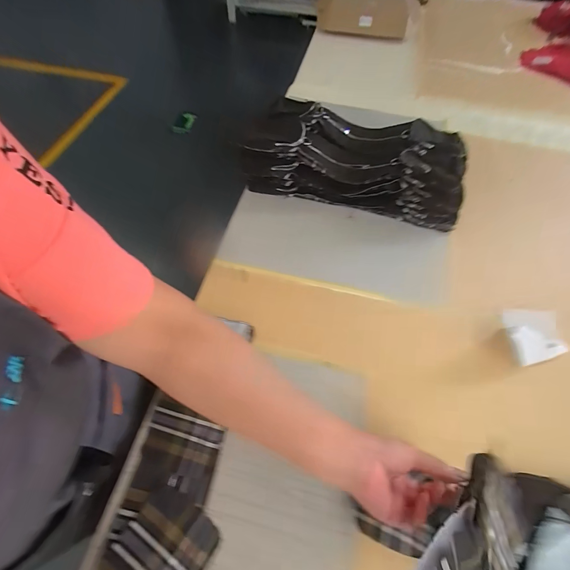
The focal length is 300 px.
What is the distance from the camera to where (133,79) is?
170.2 cm

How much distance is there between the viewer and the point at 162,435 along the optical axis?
480mm

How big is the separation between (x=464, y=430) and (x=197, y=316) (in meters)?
0.558

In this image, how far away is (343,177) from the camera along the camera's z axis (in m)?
0.714

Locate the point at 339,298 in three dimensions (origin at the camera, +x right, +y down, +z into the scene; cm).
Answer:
(11.7, 2.8, 62.9)

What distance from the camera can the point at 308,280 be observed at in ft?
2.125

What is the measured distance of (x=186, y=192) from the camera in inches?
81.64

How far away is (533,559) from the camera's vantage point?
406 millimetres

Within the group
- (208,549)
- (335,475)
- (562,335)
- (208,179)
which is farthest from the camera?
(208,179)

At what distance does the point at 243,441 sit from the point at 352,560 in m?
0.216

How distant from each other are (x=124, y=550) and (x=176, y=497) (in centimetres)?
7.9

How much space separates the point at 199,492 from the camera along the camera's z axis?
0.447 meters

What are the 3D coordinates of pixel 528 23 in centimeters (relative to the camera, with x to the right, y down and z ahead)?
(87.0, -93.2, 105.3)

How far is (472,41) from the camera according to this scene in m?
1.136

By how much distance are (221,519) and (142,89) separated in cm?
212.3

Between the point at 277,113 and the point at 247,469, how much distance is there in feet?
2.494

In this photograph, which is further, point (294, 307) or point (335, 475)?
point (294, 307)

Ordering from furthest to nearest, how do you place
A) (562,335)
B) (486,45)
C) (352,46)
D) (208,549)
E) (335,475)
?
1. (486,45)
2. (352,46)
3. (562,335)
4. (208,549)
5. (335,475)

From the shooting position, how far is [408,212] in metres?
0.725

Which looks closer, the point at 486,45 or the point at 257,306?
the point at 257,306

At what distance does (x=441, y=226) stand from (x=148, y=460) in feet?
2.539

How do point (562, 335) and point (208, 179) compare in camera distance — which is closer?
point (562, 335)

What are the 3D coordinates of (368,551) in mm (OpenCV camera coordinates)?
(114, 365, 404)
